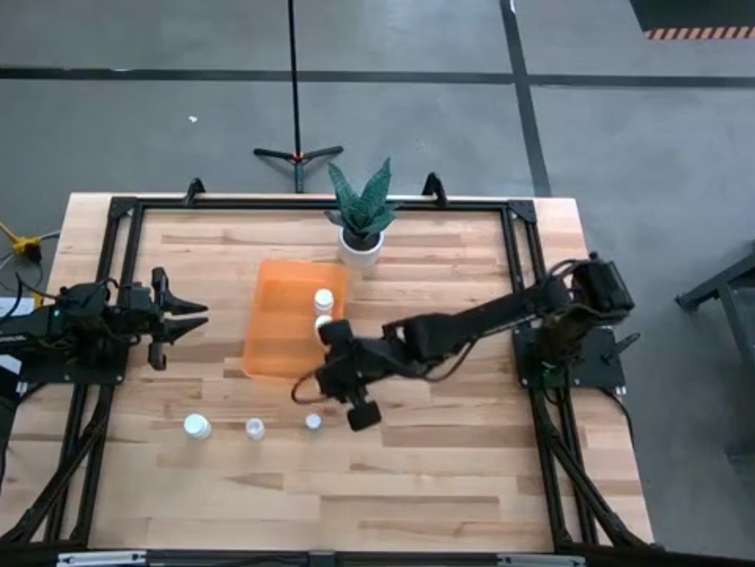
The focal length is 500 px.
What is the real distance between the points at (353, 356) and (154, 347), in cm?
34.2
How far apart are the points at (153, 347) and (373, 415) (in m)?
0.384
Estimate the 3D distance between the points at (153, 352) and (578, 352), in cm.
73.8
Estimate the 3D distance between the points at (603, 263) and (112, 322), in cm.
77.1
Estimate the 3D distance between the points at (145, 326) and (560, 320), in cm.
70.2
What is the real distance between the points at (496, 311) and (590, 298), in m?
0.130
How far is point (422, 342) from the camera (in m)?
0.720
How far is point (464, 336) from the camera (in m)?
0.702
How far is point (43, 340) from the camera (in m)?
0.854
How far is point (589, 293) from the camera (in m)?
0.689
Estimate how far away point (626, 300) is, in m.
0.664
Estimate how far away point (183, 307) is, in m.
0.905
